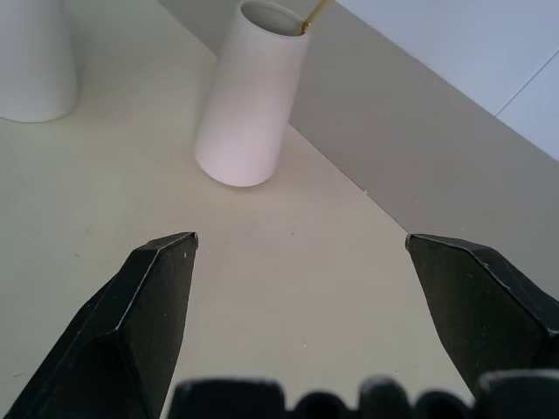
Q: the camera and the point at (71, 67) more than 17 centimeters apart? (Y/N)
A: Y
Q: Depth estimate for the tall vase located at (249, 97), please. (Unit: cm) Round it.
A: 26 centimeters
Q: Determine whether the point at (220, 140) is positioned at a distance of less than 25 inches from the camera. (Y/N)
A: Y
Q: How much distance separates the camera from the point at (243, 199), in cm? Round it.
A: 33 centimeters
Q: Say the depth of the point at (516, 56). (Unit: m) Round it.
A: 0.56 meters
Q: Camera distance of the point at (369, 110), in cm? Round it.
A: 53 centimeters
